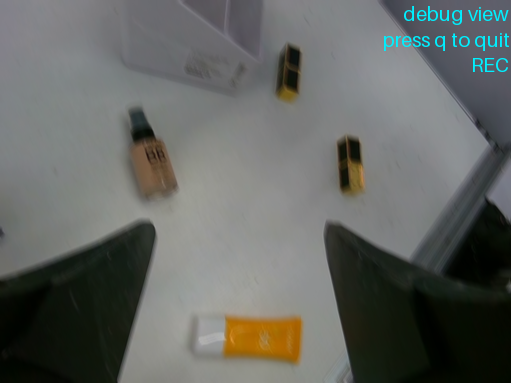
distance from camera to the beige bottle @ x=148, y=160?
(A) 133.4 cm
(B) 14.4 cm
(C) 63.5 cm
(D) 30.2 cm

(D) 30.2 cm

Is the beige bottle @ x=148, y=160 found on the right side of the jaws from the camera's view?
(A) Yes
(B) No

(B) No

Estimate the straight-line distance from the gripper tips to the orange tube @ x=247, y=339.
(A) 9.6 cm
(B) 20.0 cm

(B) 20.0 cm

